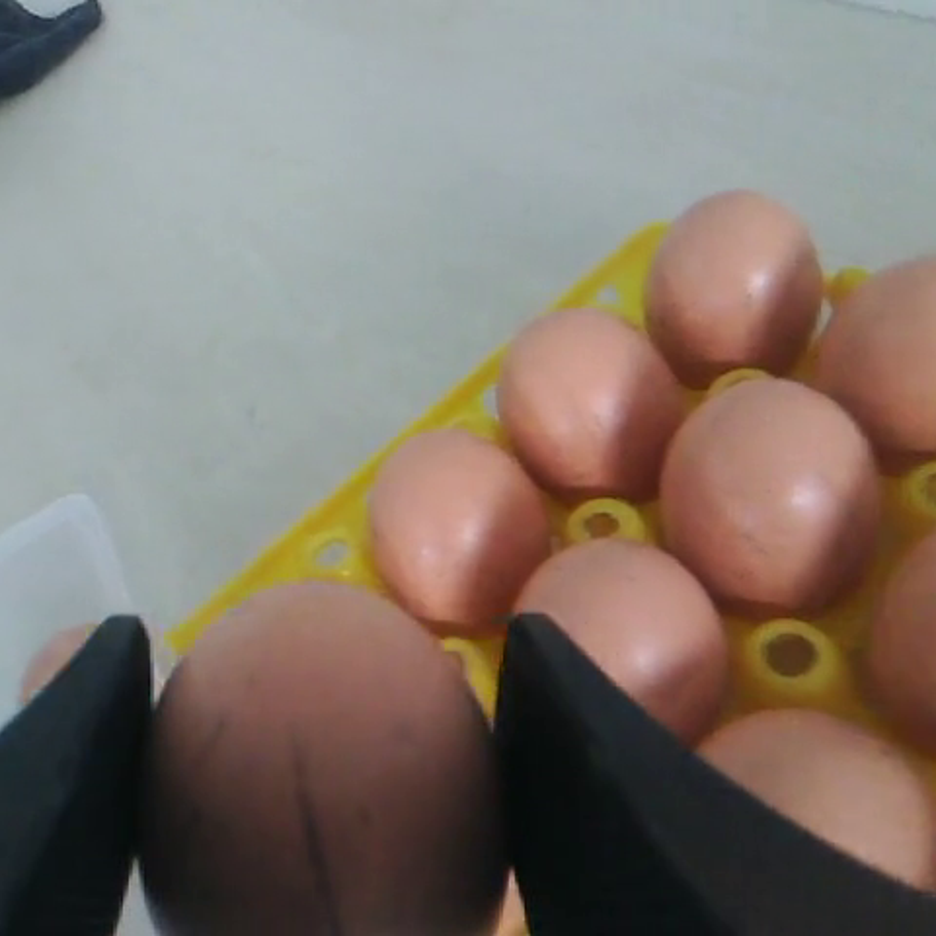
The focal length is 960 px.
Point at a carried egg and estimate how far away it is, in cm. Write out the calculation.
Position in the image: (322, 761)
Edges: (151, 759), (492, 759)
Span in the image = 492 - 151 = 341 px
True span: about 3.6 cm
Distance = focal length * true span / span in the image = 960 * 3.6 / 341 = 10.1 cm
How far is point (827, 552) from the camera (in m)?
0.189
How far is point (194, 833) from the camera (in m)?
0.094
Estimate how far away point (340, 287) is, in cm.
40.6
